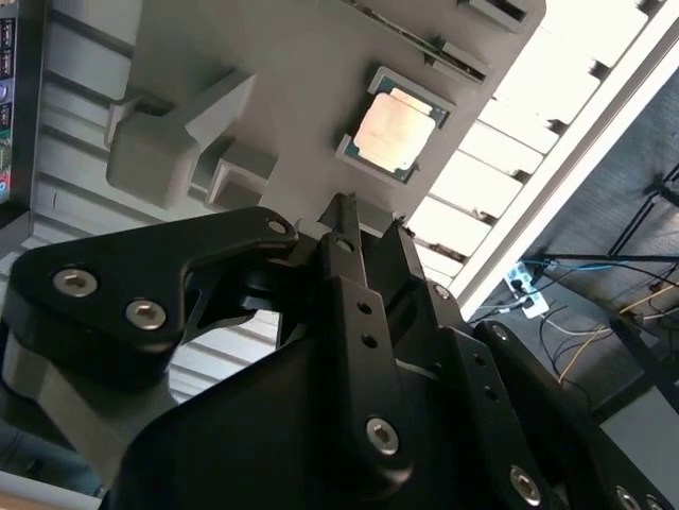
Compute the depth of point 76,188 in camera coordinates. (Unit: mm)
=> Depth: 325 mm.
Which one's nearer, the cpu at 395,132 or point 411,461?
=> It's point 411,461.
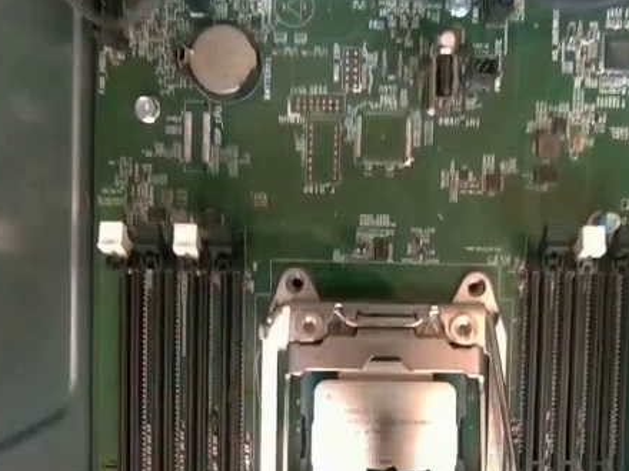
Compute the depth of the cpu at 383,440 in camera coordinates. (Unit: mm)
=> Depth: 167 mm.
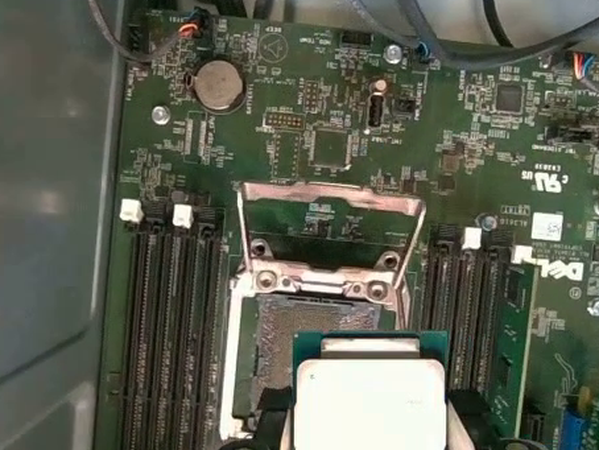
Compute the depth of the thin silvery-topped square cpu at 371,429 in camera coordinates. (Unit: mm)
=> Depth: 144 mm.
